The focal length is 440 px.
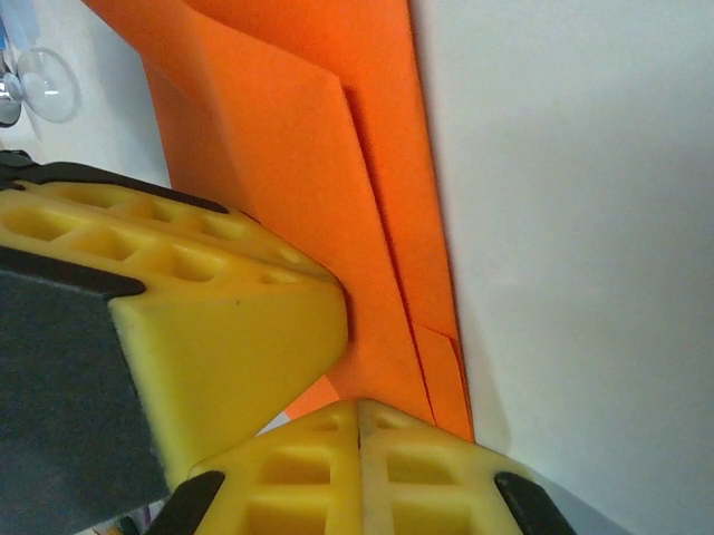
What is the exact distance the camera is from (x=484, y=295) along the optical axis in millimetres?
63

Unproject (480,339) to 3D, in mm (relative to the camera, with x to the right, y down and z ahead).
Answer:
(19, 11, 66)

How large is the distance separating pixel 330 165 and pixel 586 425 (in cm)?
5.3

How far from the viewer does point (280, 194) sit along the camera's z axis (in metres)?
0.09

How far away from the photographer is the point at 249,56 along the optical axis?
0.07m

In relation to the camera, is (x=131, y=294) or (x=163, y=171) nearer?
(x=131, y=294)

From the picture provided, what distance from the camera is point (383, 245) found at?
0.233 ft

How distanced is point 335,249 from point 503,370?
36mm

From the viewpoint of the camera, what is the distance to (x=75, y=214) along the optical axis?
75mm

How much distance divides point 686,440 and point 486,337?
0.03 metres

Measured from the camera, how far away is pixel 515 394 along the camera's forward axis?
0.06m

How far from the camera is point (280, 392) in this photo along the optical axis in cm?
7.6

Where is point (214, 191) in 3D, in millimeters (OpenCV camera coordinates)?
(-36, -19, 111)

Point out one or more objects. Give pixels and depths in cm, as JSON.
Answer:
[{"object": "paper", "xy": [335, 167], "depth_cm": 7.1}]

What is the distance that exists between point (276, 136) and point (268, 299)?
3.0 cm

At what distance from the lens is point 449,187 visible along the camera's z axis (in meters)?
0.06

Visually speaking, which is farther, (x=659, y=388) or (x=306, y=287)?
(x=306, y=287)
